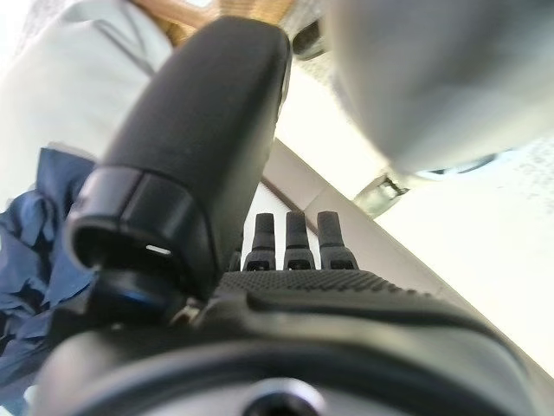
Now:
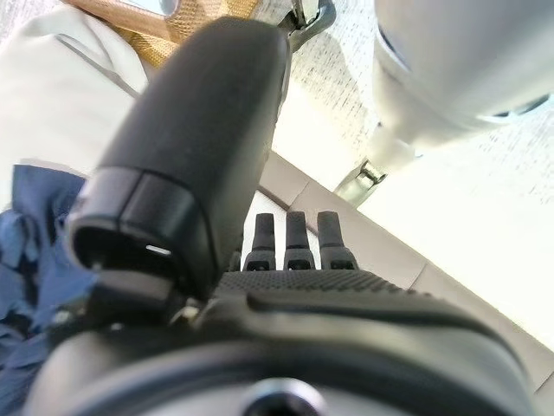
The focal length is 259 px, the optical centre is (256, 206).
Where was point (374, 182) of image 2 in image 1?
[398, 193]
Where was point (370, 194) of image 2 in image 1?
[392, 205]
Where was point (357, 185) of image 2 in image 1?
[380, 194]
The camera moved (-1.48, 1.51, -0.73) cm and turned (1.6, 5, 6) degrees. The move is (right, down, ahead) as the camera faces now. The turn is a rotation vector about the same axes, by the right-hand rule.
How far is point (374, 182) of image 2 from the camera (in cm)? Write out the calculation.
Same point in image 1: (398, 193)
Lens distortion: small
Corrected for the turn = (398, 193) rotated by (-1.6, -5, -6) degrees = (368, 188)
Parallax in x = 368 - 374 = -6 px, too small to triangulate
Depth ~ 56.3 cm
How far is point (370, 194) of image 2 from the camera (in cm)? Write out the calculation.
Same point in image 1: (392, 205)
Lens distortion: small
Corrected for the turn = (392, 205) rotated by (-1.6, -5, -6) degrees = (364, 200)
Parallax in x = 364 - 370 = -6 px, too small to triangulate
Depth ~ 58.0 cm
